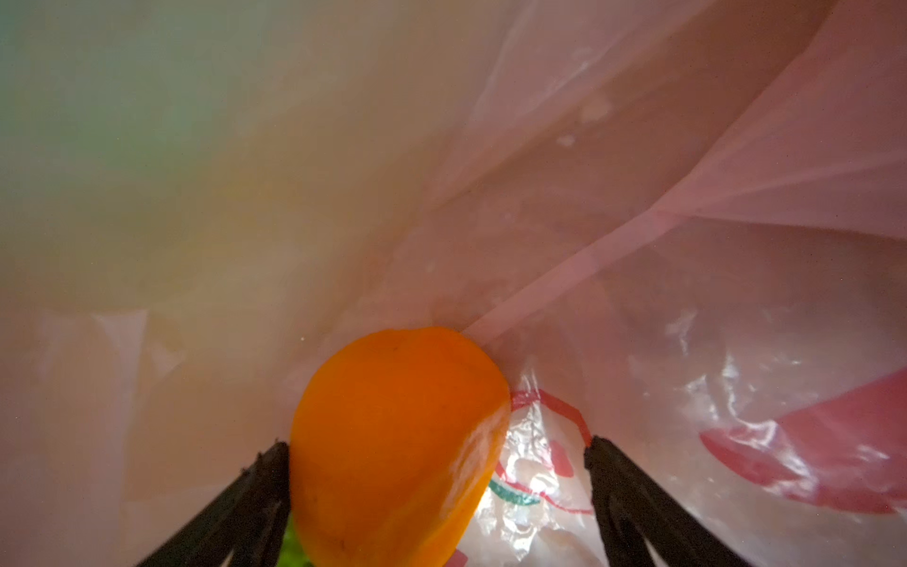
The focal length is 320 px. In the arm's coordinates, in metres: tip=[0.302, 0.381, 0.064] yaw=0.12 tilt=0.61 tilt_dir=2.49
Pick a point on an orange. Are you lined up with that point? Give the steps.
Orange: pixel (397, 442)
Where the gripper would land if lowered vertically: (439, 455)
Offset right in the image ≈ -0.008 m
Offset up in the image ≈ 0.007 m
Image right, in the arm's axes = (cos(yaw), sin(yaw)) = (cos(0.12), sin(0.12)) = (0.993, 0.120)
Image up, in the arm's axes = (-sin(yaw), cos(yaw)) = (-0.120, 0.993)
Move = offset right × image right + offset up × image up = -0.008 × (0.993, 0.120) + 0.007 × (-0.120, 0.993) = (-0.009, 0.006) m
Goal = tip + move = (0.302, 0.381) + (-0.009, 0.006) = (0.293, 0.387) m
Distance to move = √((-0.009)² + 0.006²) = 0.011 m
Lined up (within 0.02 m)? 0.011 < 0.02, so yes
